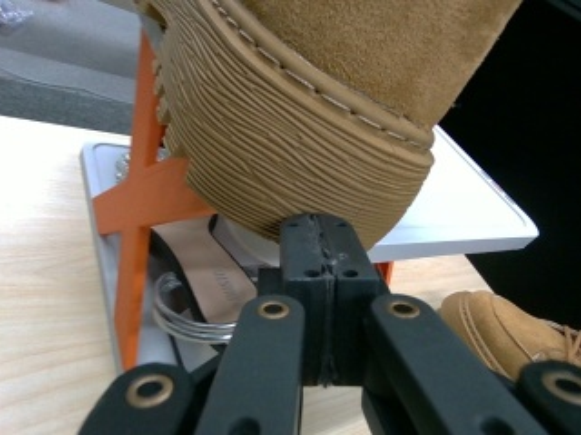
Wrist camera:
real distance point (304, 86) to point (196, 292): 16.5 cm
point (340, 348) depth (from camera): 8.4 cm
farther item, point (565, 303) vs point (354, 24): Point (565, 303)
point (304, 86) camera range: 11.9 cm
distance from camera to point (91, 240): 30.0 cm
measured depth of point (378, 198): 13.4 cm
